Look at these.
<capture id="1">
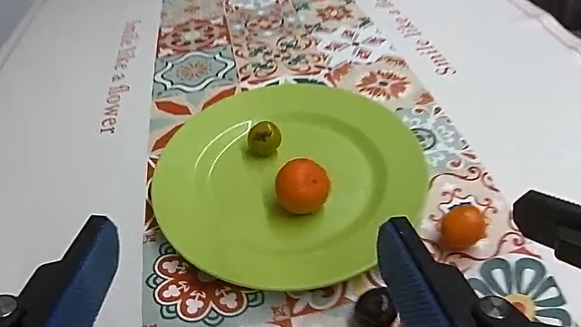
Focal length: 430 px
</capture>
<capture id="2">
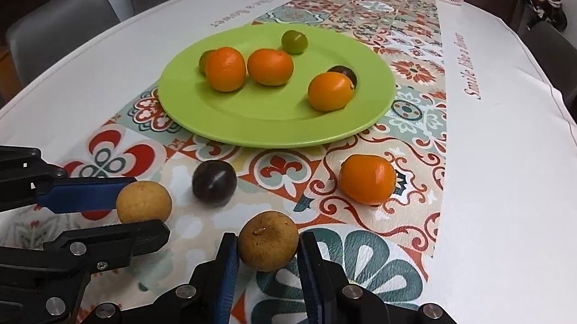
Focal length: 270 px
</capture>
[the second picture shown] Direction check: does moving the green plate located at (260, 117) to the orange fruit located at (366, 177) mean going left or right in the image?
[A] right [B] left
A

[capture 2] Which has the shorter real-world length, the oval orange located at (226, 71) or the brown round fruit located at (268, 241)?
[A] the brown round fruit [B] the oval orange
A

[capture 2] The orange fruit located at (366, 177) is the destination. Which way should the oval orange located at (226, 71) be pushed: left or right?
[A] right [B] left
A

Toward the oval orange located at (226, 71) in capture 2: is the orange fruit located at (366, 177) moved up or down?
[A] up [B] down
A

